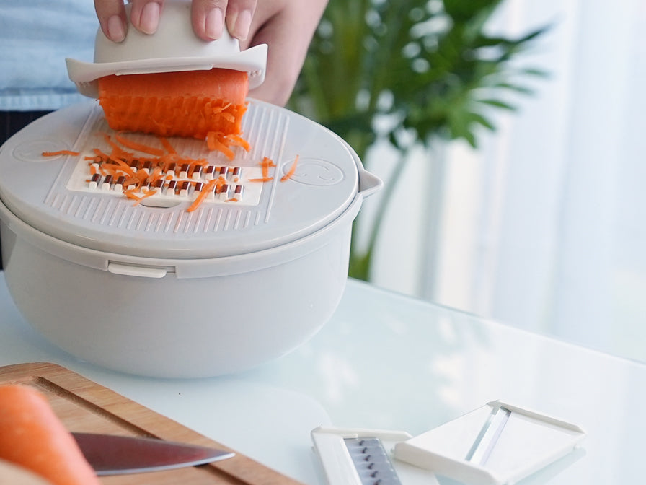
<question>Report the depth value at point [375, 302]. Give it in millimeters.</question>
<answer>I'd estimate 956 mm.</answer>
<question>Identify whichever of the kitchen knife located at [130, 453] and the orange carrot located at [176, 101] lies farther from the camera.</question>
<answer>The orange carrot is farther.</answer>
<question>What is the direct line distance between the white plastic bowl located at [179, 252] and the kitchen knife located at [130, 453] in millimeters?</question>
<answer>It's about 124 mm.</answer>
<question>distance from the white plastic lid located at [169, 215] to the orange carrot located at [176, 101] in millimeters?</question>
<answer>Straight line: 110 mm.</answer>
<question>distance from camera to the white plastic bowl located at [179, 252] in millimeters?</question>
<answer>It's about 750 mm away.</answer>
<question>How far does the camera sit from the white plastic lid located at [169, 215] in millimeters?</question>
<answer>Its depth is about 776 mm.</answer>
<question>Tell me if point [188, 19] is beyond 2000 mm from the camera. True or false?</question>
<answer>false</answer>
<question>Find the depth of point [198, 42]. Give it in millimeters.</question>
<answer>About 836 mm.</answer>
